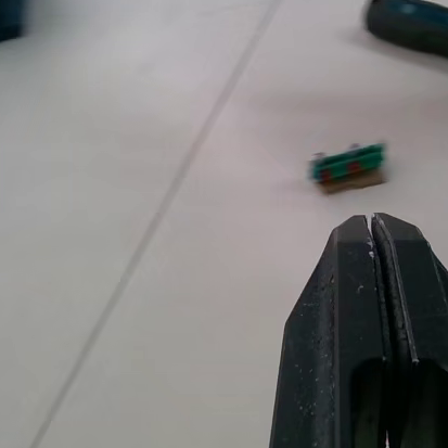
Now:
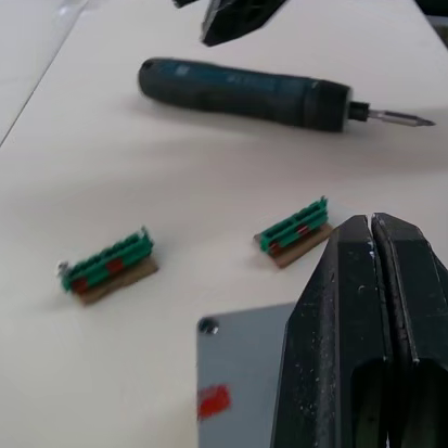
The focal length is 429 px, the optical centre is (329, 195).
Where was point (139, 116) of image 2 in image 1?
[362, 48]
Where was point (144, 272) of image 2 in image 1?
[373, 181]
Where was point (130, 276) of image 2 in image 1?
[362, 179]
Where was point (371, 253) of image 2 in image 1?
on the gripper
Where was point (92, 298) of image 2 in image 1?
[332, 190]
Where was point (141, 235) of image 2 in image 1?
[377, 148]
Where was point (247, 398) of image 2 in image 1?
out of view
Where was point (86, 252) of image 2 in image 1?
[324, 153]
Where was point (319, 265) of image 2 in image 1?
on the gripper
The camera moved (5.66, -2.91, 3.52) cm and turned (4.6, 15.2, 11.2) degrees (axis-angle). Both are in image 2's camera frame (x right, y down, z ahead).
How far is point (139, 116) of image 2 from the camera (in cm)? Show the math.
Match in image 1: (362, 48)
Lens distortion: small
Without the rotation = (362, 48) rotated by (-4.6, -15.2, -11.2) degrees = (222, 90)
Shift in x = 222 - 139 = 83 px
Pixels from centre = 222 - 329 = -107 px
Depth = (focal length * move right - pixels from centre * move ahead) / shift = (429 * 5.66 - (-107) * 3.52) / 83 = (2428.14 - (-376.64)) / 83 = 2804.78 / 83 = 33.8 cm
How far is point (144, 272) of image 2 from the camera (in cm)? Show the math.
Match in image 1: (373, 181)
Lens distortion: small
Without the rotation = (373, 181) rotated by (-4.6, -15.2, -11.2) degrees = (259, 218)
Shift in x = 259 - 144 = 115 px
Pixels from centre = 259 - 329 = -70 px
Depth = (focal length * move right - pixels from centre * move ahead) / shift = (429 * 5.66 - (-70) * 3.52) / 115 = (2428.14 - (-246.4)) / 115 = 2674.54 / 115 = 23.3 cm
